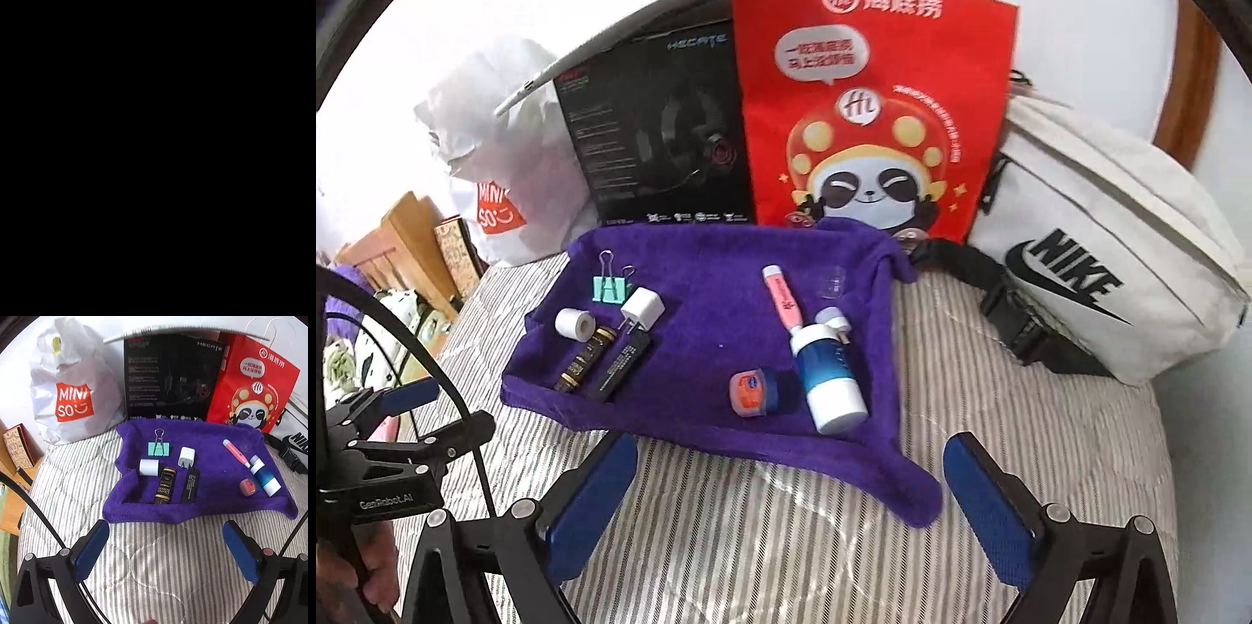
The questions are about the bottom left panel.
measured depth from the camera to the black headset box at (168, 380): 263 mm.
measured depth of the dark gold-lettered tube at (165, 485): 241 mm.
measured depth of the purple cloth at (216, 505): 207 mm.
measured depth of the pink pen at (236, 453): 303 mm.
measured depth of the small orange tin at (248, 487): 245 mm.
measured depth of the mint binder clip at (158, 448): 283 mm.
